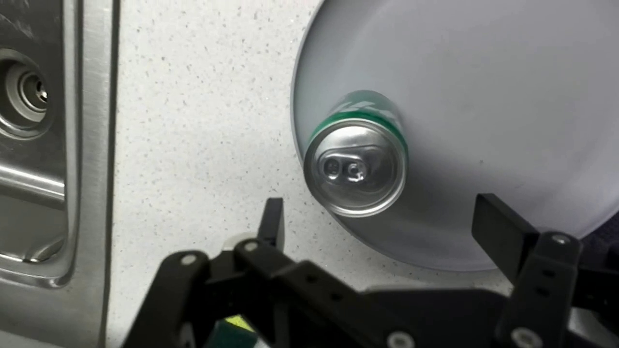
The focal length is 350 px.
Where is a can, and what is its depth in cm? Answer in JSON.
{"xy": [355, 158], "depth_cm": 17.9}
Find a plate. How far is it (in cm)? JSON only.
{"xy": [493, 69], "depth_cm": 25.4}
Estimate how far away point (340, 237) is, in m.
0.316
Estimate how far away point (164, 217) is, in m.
0.331
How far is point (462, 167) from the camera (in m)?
0.279
